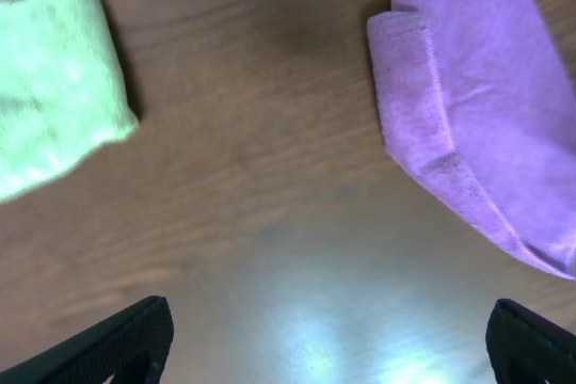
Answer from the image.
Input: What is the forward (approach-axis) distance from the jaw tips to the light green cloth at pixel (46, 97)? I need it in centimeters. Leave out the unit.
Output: 22.2
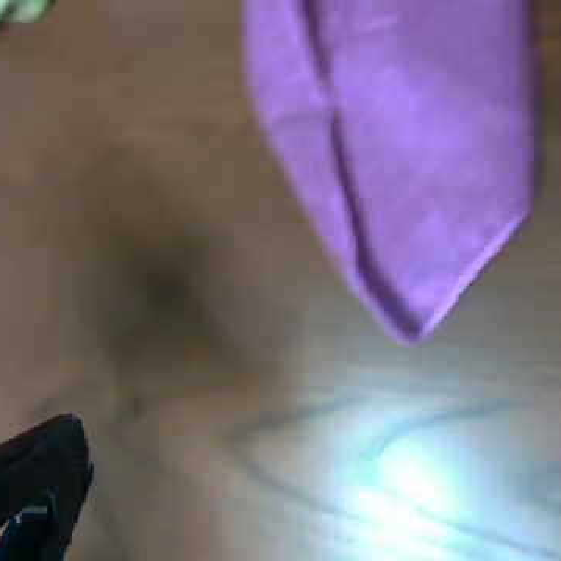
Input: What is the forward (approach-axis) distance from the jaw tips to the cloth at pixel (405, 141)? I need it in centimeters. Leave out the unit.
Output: 22.5
